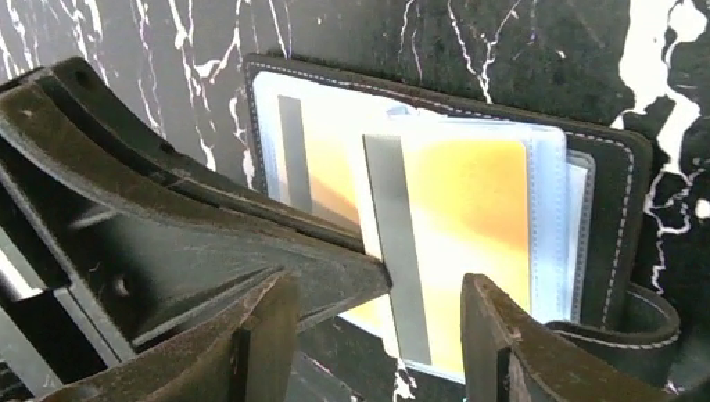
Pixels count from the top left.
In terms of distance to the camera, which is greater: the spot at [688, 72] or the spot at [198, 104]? It would be the spot at [198, 104].
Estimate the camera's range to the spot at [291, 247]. Around 7.3 inches.
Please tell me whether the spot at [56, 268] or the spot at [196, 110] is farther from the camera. the spot at [196, 110]
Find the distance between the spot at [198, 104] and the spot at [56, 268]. Somewhere around 5.3 inches.
